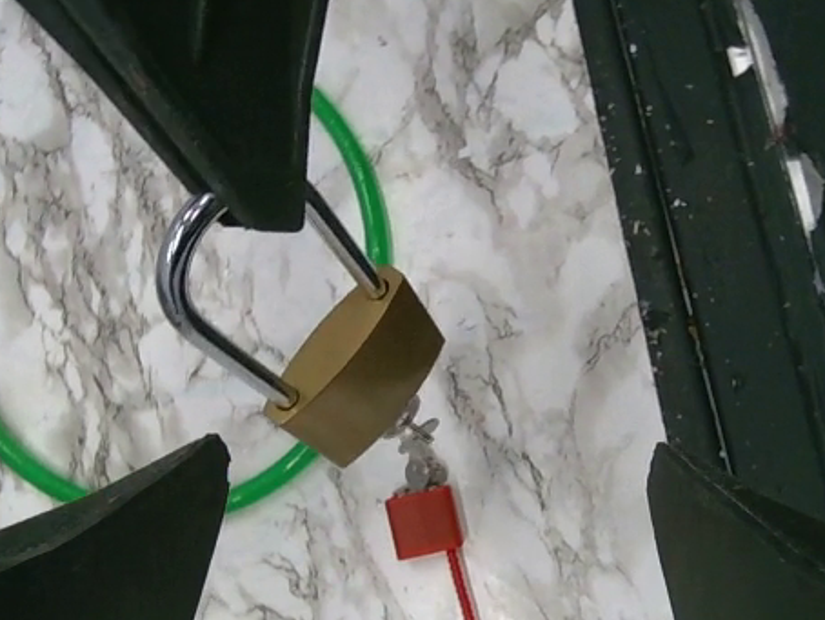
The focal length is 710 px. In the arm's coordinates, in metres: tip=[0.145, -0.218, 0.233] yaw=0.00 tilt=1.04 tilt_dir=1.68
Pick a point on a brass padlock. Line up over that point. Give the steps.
Brass padlock: at (347, 384)
Going straight down, the gripper lands at: (531, 477)
Error right in the image ≈ -0.035 m
Error up in the image ≈ 0.023 m
Image right, in the arm's axes = (cos(yaw), sin(yaw)) = (cos(0.00), sin(0.00)) = (1.000, 0.000)
Image up, in the arm's axes = (-sin(yaw), cos(yaw)) = (0.000, 1.000)
Move = error right × image right + error up × image up = -0.035 × (1.000, 0.000) + 0.023 × (0.000, 1.000) = (-0.035, 0.023) m
Goal = tip + move = (0.145, -0.218) + (-0.035, 0.023) = (0.110, -0.195) m
Length of the move = √((-0.035)² + 0.023²) = 0.042 m
Lined up already (within 0.02 m)? 0.042 ≥ 0.02, so no
